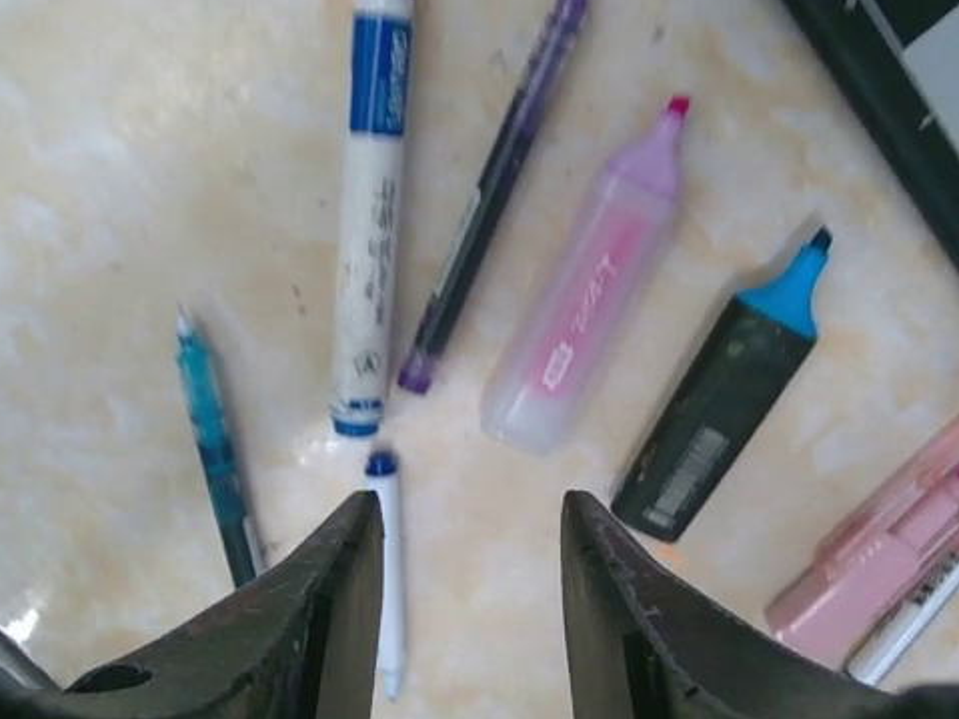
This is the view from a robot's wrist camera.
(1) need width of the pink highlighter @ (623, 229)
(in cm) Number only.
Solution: 2.1
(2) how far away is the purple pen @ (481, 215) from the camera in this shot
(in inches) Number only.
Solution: 8.9
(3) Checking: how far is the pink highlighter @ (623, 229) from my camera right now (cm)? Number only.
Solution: 22.4
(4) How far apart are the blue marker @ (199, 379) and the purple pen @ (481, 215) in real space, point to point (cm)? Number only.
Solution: 8.9
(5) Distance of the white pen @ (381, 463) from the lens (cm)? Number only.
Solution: 25.1
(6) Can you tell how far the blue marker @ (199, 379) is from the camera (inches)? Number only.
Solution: 9.3
